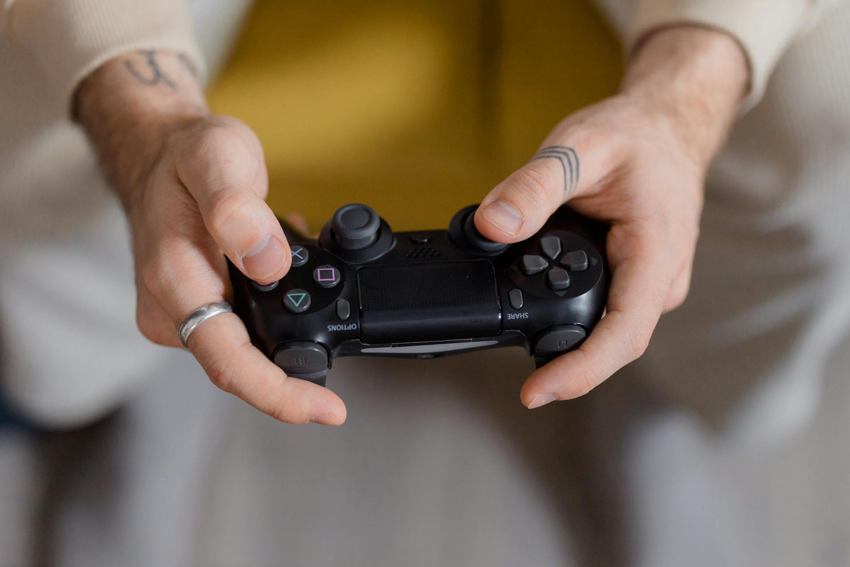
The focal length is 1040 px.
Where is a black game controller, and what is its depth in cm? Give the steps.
Position in the image: (426, 291)
Edges: (234, 308), (607, 275)
Span in the image = sqrt((607 - 234)^2 + (308 - 275)^2) = 374 px
True span: about 15.2 cm
Distance from the camera = focal length * true span / span in the image = 1040 * 15.2 / 374 = 42.3 cm
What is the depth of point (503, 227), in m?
0.419
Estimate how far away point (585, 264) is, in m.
0.426
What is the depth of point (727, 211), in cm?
59.0
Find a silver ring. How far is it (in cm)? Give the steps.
Position in the image: (202, 318)
Edges: (179, 334), (225, 301)
Span in the image = sqrt((225 - 179)^2 + (334 - 301)^2) = 57 px
True span: about 2.2 cm
Distance from the camera = focal length * true span / span in the image = 1040 * 2.2 / 57 = 40.1 cm
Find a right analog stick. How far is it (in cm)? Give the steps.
Position in the image: (355, 226)
Edges: (331, 231), (380, 221)
Span in the image = sqrt((380 - 331)^2 + (231 - 221)^2) = 50 px
True span: about 2.1 cm
Distance from the camera = focal length * true span / span in the image = 1040 * 2.1 / 50 = 43.7 cm
